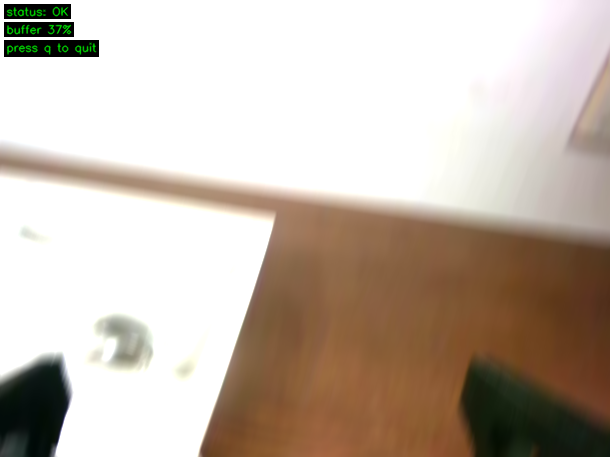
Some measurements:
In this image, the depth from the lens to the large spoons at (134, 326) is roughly 31.8 cm.
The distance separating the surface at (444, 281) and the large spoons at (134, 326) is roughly 33.2 cm.
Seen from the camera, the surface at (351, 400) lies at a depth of 30.8 cm.
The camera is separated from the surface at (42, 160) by 59.9 cm.
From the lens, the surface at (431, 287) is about 46.0 cm away.
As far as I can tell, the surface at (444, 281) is 47.8 cm from the camera.
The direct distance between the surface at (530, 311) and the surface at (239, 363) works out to 31.2 cm.
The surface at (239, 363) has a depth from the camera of 31.9 cm.
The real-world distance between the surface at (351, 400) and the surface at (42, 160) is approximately 57.8 cm.
